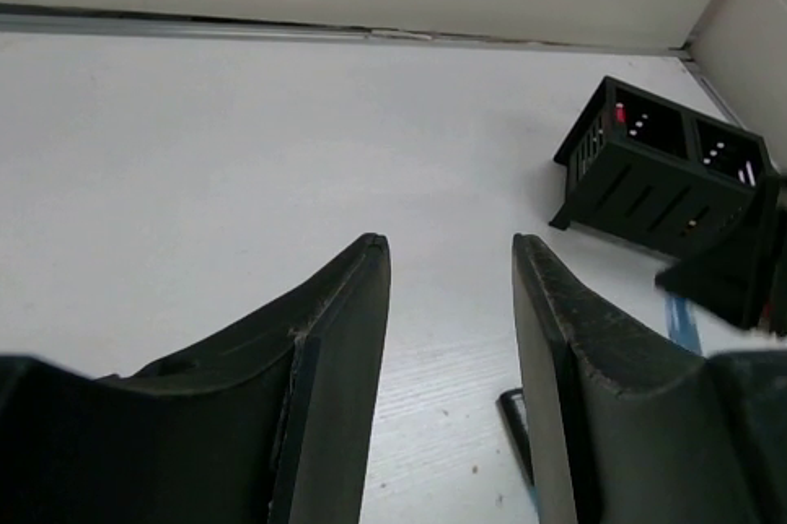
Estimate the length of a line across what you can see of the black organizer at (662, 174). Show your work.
True span: about 14.7 cm
Opposite edges: (632, 240), (685, 107)
Span in the image = sqrt((685 - 632)^2 + (240 - 107)^2) = 143 px
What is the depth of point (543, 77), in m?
0.84
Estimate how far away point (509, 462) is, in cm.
48.6
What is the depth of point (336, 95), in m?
0.69
